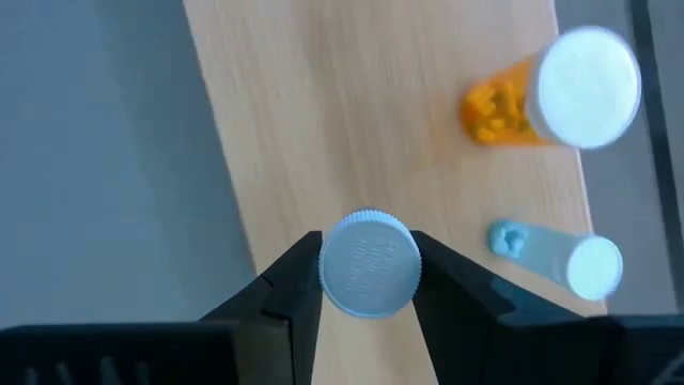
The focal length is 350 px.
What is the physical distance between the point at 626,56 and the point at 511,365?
13.4 centimetres

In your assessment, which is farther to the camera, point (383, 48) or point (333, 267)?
point (383, 48)

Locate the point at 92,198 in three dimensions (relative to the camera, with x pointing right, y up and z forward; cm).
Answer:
(-14.9, -0.4, 20.7)

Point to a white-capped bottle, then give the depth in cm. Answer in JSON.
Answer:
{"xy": [370, 263], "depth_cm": 8.9}

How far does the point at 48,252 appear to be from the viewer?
0.205 m

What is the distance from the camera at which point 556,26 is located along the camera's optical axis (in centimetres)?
19.7

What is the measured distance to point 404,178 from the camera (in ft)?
0.623

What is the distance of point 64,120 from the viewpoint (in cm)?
20.2

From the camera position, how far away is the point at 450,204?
0.639 feet

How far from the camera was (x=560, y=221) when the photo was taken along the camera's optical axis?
0.676 feet

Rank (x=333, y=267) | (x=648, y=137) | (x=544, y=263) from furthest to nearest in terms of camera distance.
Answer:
1. (x=648, y=137)
2. (x=544, y=263)
3. (x=333, y=267)

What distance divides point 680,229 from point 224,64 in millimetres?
936

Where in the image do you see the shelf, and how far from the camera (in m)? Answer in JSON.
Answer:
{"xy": [353, 127], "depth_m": 0.184}

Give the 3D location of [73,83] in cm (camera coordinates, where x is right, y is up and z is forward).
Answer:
(-15.7, 6.4, 20.1)

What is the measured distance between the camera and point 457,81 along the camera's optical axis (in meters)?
0.190

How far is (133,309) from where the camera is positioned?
21.5cm

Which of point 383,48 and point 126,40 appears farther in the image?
point 126,40

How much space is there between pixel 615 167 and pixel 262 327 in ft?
2.725

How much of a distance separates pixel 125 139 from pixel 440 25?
195 mm
